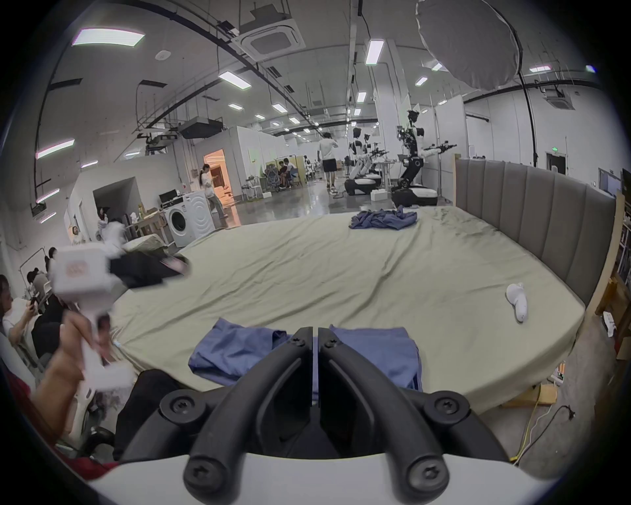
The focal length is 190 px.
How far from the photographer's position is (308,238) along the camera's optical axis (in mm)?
900

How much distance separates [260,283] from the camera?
596 mm

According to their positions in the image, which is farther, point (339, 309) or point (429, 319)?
point (339, 309)

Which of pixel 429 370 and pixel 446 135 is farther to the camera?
pixel 446 135

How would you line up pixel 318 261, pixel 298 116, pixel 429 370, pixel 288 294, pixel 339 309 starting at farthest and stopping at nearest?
pixel 298 116
pixel 318 261
pixel 288 294
pixel 339 309
pixel 429 370

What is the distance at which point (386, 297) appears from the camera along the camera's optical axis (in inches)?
17.71

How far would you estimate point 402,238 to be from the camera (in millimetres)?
736

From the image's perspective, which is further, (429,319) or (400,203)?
(400,203)

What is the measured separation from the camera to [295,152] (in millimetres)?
7012

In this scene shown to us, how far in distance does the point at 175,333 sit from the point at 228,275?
0.315m

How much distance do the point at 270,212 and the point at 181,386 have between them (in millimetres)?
3871

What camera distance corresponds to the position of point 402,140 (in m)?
2.275

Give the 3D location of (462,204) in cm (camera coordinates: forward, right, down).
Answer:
(96.6, 97.7, -32.2)

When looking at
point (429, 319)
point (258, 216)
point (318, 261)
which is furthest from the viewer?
point (258, 216)

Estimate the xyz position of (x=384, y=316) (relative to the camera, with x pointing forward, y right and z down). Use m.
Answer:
(0.395, 0.157, 0.145)

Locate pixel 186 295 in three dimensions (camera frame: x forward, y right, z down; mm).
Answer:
(578, -481, 158)

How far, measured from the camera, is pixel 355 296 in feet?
1.552

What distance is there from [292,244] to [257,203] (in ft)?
16.698

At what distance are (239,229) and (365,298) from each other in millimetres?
1085

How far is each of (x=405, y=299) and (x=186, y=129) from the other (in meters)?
7.710

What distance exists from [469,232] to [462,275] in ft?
1.306

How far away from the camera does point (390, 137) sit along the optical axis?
4.990 meters

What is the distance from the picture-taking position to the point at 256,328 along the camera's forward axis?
389mm
